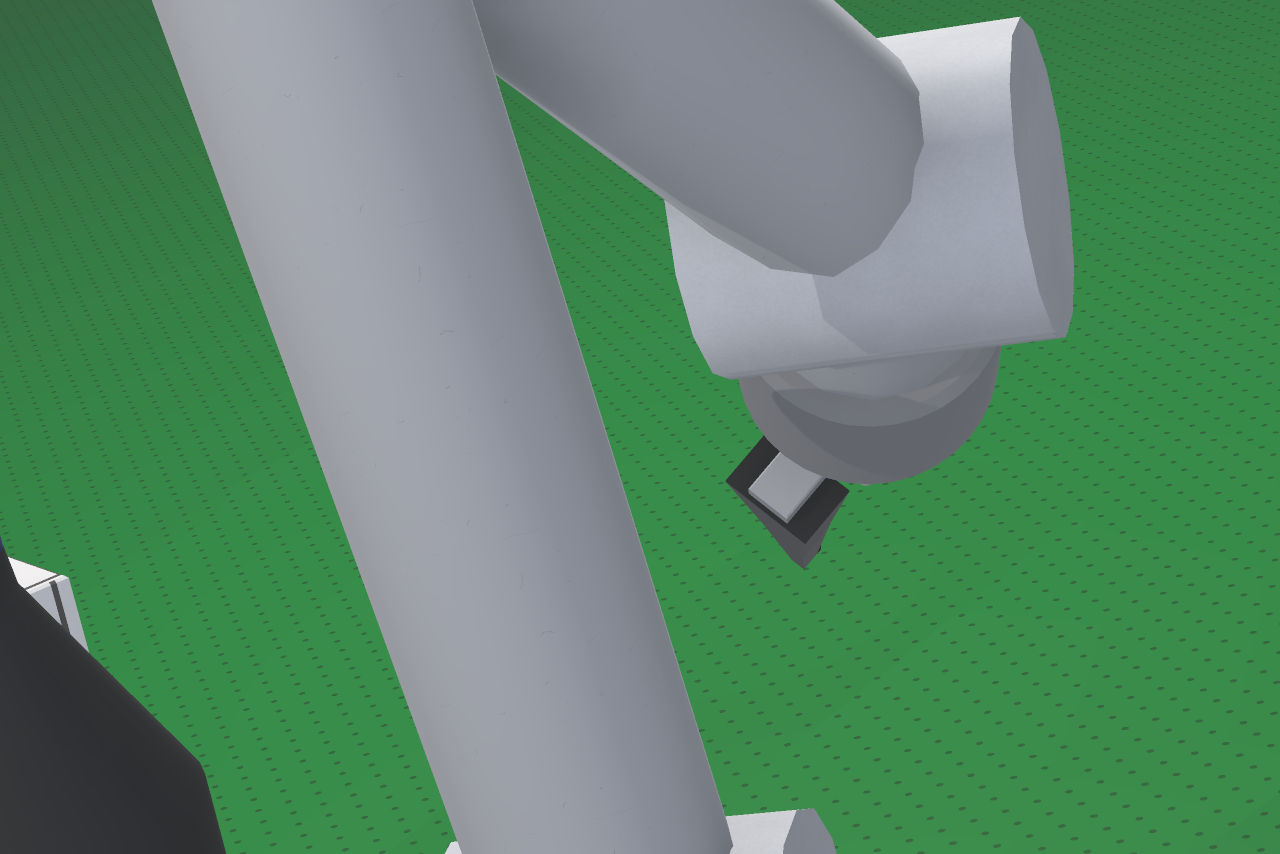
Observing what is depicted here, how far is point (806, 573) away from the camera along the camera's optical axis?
1.50 m

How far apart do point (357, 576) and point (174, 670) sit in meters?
0.10

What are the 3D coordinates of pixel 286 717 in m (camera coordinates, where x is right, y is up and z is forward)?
(-0.141, -0.116, 1.462)

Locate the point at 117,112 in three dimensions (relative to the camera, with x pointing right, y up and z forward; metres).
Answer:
(-0.375, 0.226, 2.629)

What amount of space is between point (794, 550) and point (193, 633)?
53.3cm

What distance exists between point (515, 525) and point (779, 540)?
0.36m

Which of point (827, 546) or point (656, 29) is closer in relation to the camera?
point (656, 29)

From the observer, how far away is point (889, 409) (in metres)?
0.95

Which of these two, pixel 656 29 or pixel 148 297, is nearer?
pixel 656 29

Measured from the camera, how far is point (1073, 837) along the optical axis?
121.8 centimetres

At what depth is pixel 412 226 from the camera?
28.11 inches

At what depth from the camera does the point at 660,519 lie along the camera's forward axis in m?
1.59

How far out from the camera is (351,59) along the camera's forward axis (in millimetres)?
694

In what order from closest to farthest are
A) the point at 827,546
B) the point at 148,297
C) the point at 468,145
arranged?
the point at 468,145 → the point at 827,546 → the point at 148,297

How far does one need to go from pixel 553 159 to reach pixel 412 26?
154.1 centimetres

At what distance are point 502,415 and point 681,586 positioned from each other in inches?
30.47

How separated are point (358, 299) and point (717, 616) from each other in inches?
29.95

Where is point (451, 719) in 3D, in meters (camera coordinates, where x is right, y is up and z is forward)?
(-0.040, -0.063, 0.784)

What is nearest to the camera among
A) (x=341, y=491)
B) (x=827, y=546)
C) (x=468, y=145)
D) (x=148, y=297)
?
(x=468, y=145)

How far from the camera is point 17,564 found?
3.467 feet

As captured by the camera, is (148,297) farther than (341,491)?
Yes

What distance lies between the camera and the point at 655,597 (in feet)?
2.60

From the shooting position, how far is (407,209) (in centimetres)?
71.2
